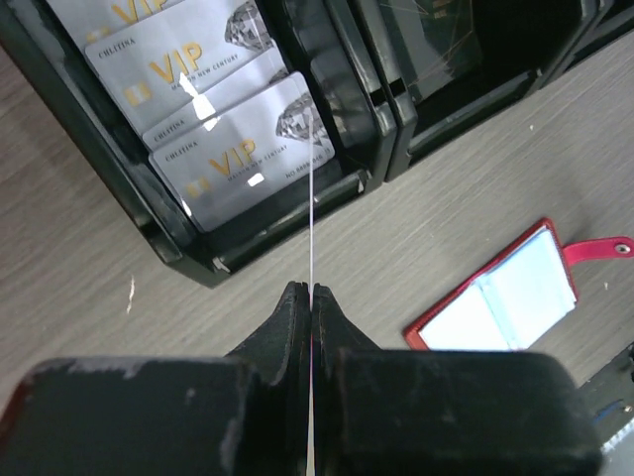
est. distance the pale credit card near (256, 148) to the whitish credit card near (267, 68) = 4.3 centimetres
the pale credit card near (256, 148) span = 9.2 centimetres
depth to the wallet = 33.3 centimetres
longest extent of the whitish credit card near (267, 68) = 8.5 centimetres
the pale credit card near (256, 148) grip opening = 5.1 centimetres
